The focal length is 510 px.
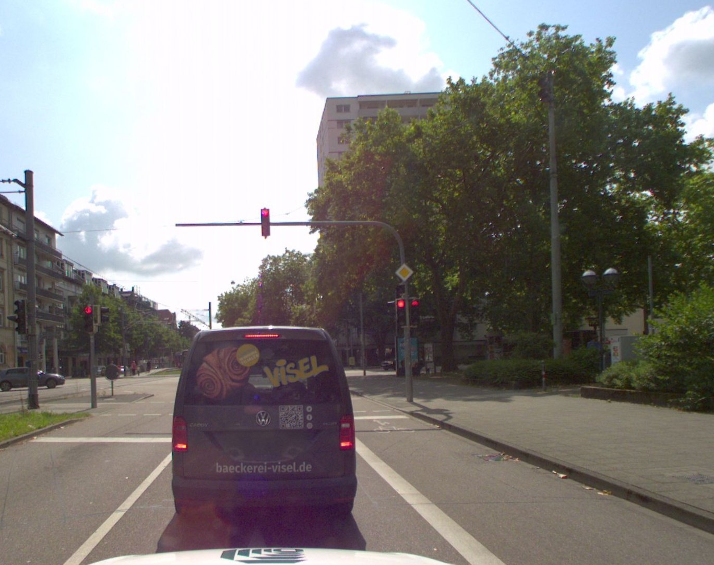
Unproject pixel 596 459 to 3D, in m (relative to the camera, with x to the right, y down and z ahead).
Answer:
(2.97, 2.28, 7.02)

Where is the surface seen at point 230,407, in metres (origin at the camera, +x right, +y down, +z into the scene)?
(-1.09, 1.05, 4.10)

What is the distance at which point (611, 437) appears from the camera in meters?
8.56

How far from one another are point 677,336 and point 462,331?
68176 mm

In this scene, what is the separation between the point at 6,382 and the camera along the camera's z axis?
26682mm

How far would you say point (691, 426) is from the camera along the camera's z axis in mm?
9473

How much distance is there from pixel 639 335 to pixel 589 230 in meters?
18.4

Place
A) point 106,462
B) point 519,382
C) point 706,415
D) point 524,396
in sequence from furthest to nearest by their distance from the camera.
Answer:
point 519,382 → point 524,396 → point 706,415 → point 106,462

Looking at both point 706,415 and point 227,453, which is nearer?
point 227,453

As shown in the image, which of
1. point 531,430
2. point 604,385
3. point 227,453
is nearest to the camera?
point 227,453

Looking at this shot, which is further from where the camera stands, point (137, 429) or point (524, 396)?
point (524, 396)

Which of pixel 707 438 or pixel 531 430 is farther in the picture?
pixel 531 430

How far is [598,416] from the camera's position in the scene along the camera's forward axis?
10859mm

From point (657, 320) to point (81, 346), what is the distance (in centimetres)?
7135

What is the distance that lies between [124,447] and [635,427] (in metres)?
8.74

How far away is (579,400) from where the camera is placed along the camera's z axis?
13.9 m

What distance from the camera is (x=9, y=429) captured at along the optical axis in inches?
329

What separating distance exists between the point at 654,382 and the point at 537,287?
22.5 metres

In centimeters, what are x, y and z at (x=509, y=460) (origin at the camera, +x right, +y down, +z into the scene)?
(211, 258, 765)

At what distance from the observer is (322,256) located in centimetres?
3668

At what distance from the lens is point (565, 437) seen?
28.5 feet

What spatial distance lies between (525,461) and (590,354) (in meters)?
13.1

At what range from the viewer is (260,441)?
13.6 ft
